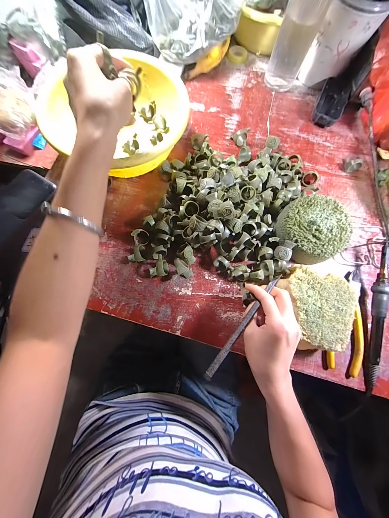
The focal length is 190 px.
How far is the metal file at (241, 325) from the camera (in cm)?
24.7
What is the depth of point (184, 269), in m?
0.281
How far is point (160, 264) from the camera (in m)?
0.283
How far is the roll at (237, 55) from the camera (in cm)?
43.0
